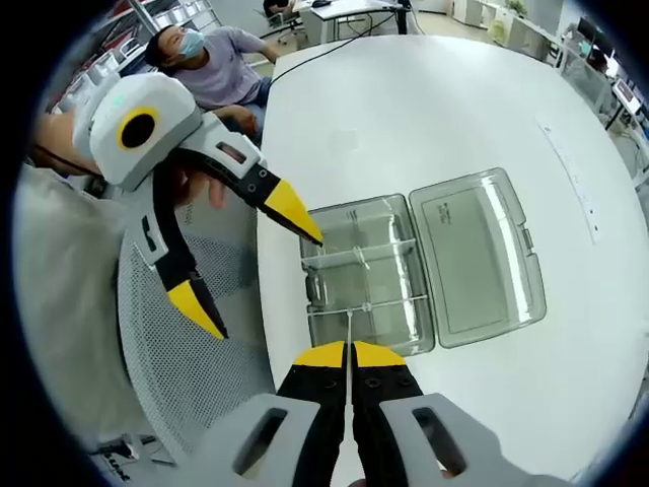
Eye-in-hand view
Query: What's the straight distance from the white round table at pixel (456, 91) over to the guide fixture at pixel (365, 274) in meters?
Result: approx. 0.412 m
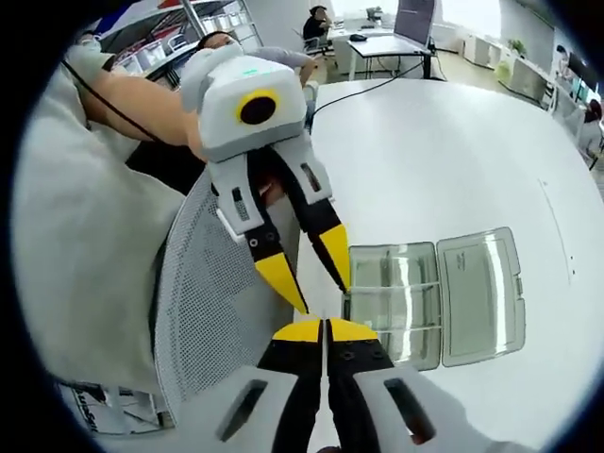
Query: What's the straight distance from point (461, 205) over to the box at pixel (392, 303) in meters?
Result: approx. 0.208 m
